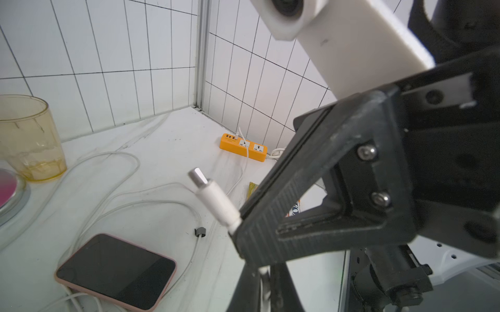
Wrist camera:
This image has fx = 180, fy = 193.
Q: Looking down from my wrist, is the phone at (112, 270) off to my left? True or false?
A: True.
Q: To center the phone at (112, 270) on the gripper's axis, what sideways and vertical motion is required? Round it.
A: 22 centimetres left, 17 centimetres down.
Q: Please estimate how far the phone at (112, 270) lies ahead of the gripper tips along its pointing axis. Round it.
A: Approximately 10 centimetres.
